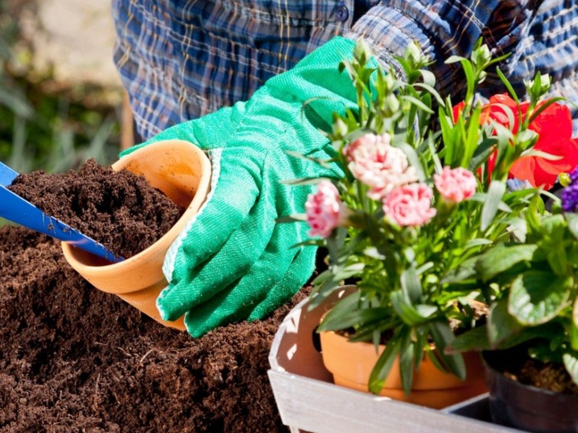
The breadth of the green gardening glove @ (253,197) is about 128mm.
Along the camera's viewing axis, the green gardening glove @ (253,197) is 881mm out.
